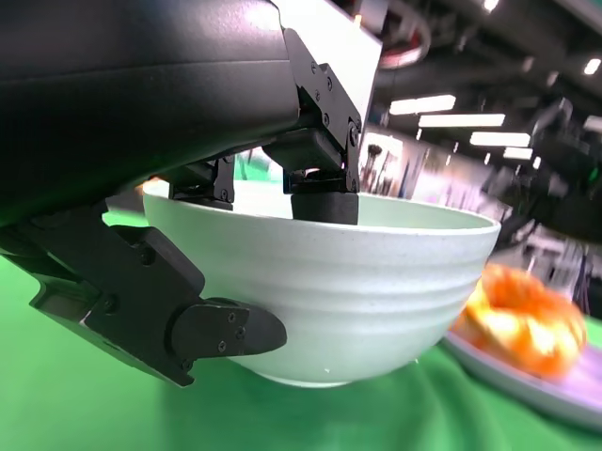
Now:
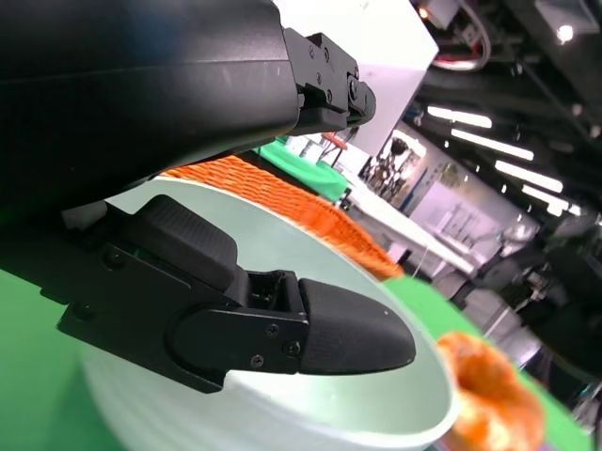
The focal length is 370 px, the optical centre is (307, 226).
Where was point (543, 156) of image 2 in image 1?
[513, 115]
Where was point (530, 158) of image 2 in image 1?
[500, 123]
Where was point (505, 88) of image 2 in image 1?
[455, 66]
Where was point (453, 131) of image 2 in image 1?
[421, 119]
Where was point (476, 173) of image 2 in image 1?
[455, 152]
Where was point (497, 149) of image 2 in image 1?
[466, 126]
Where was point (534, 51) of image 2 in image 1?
[469, 25]
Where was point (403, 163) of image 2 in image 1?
[385, 163]
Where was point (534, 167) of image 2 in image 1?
[509, 128]
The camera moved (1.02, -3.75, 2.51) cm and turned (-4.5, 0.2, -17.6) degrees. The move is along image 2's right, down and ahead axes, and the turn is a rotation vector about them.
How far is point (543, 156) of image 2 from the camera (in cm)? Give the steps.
Same point in image 1: (513, 115)
Lens distortion: small
Corrected for the turn = (513, 115) rotated by (4.5, -0.2, 17.6) degrees = (544, 153)
Shift in y = 153 - 156 = -3 px, too small to triangulate
Estimated depth ≈ 597.6 cm
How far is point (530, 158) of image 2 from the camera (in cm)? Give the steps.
Same point in image 1: (500, 123)
Lens distortion: small
Corrected for the turn = (500, 123) rotated by (4.5, -0.2, 17.6) degrees = (529, 156)
Shift in y = 156 - 158 = -2 px, too small to triangulate
Estimated depth ≈ 599.2 cm
